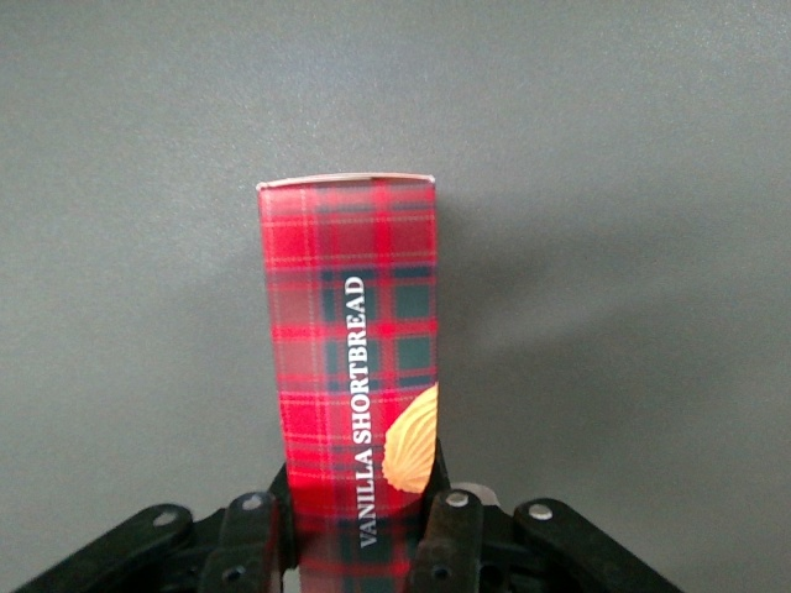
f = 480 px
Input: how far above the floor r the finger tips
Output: 5.8 cm.
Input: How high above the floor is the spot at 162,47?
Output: 0.0 cm.
